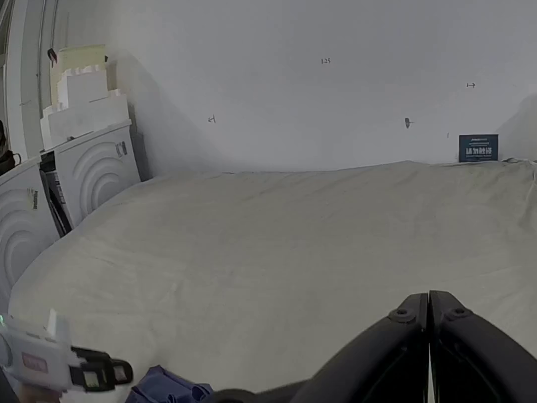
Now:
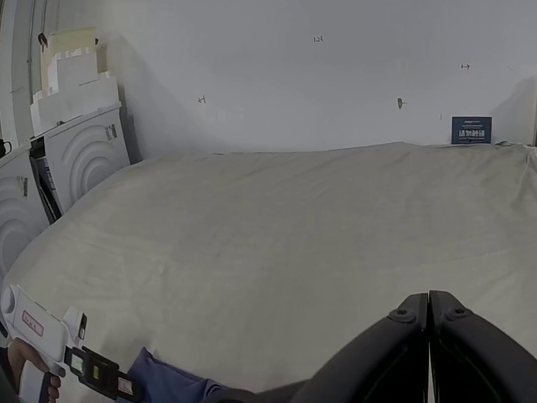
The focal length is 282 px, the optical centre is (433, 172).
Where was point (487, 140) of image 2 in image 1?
[494, 158]
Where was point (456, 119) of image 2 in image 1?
[463, 137]
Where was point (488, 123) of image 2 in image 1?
[495, 140]
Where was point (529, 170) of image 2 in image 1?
[536, 187]
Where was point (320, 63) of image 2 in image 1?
[328, 83]
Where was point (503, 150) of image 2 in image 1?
[510, 167]
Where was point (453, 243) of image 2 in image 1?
[462, 261]
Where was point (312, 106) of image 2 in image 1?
[321, 126]
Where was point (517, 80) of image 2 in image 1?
[522, 97]
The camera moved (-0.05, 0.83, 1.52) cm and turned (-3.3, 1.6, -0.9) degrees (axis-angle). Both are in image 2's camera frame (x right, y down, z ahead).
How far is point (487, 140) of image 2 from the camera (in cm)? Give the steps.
Match in image 1: (494, 158)
Lens distortion: small
Without the rotation = (494, 158) rotated by (3.3, -1.6, 0.9) degrees = (486, 143)
Shift in y = 143 - 140 = 3 px, too small to triangulate
Depth by eye ~ 124.2 cm
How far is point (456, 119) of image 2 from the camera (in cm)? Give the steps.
Match in image 1: (463, 137)
Lens distortion: small
Without the rotation = (463, 137) rotated by (3.3, -1.6, 0.9) degrees = (456, 121)
Shift in y = 121 - 119 = 2 px, too small to triangulate
Depth by eye ~ 119.6 cm
